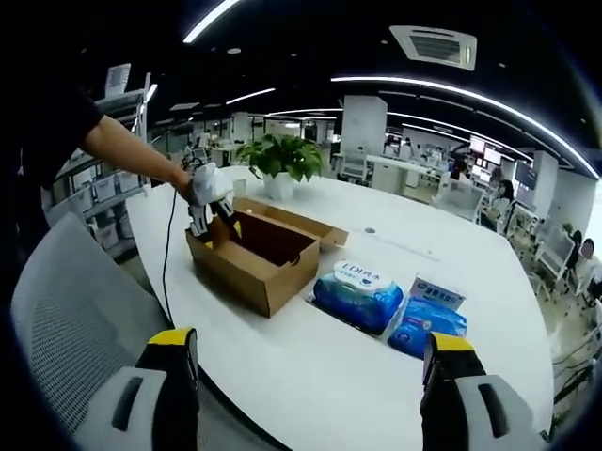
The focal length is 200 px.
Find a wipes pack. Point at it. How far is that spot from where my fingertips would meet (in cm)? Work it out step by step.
Where the fingertips would meet: at (328, 322), depth: about 12.8 cm
Wipes pack: at (358, 295), depth: about 30.8 cm
Ahead = object depth - fingertip depth = 30.8 - 12.8 = 18.0 cm
Right of the fingertips: about 6.5 cm
Down from the fingertips: about 3.3 cm
Distance = sqrt(ahead^2 + right^2 + down^2) = sqrt(18.0^2 + 6.5^2 + 3.3^2) = 19.4 cm
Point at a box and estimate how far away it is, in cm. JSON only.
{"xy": [266, 268], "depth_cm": 44.3}
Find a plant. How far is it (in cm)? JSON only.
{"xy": [273, 154], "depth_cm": 74.2}
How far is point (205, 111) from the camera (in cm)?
481.9
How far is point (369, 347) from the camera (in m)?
0.280
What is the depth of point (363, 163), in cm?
320.3
